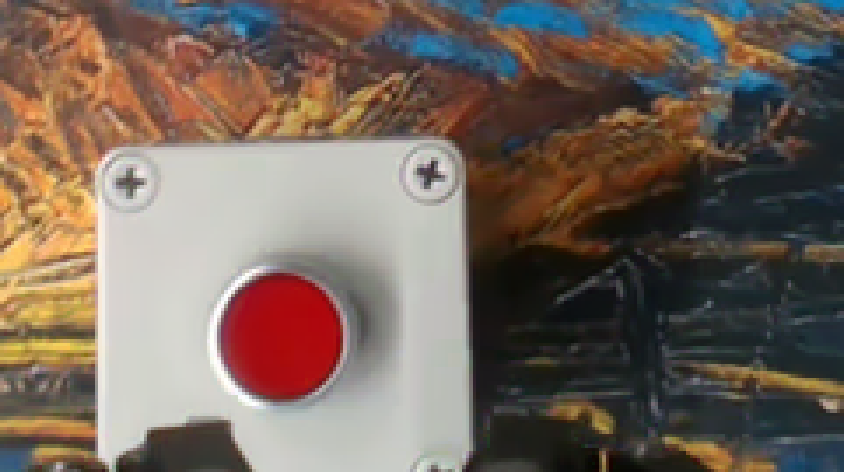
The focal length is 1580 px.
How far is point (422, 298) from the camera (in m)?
0.308
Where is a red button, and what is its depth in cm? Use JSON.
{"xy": [281, 330], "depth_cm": 29.7}
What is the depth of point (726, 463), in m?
0.388
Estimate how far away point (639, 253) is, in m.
0.391
